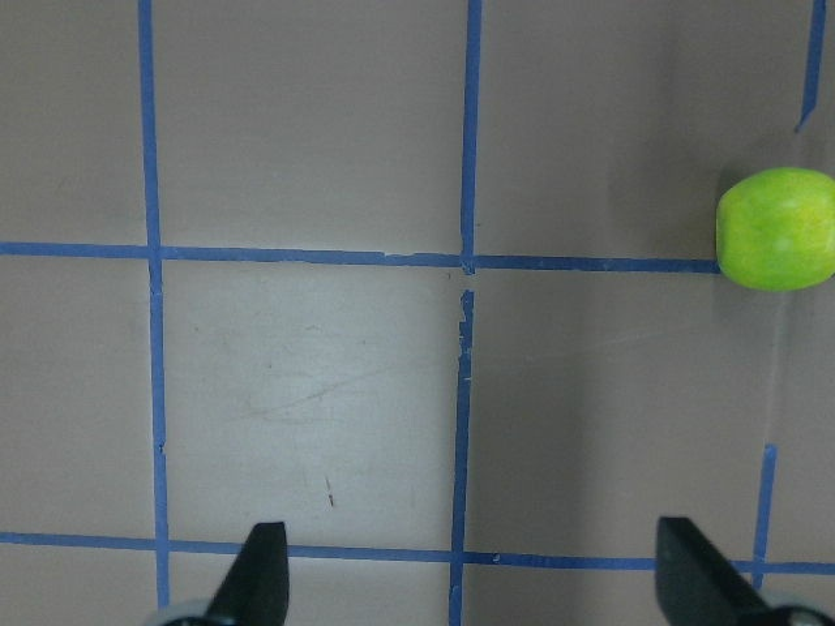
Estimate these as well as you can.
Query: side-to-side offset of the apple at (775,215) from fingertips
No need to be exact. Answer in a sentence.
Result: Lining my fingers up with the apple at (775,215) takes a sideways move of 0.21 m right.
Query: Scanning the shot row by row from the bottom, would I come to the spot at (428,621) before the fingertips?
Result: Yes.
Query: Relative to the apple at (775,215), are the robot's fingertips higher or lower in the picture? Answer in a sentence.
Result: In the picture, the robot's fingertips appear lower than the apple at (775,215).
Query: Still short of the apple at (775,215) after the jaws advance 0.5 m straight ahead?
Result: no
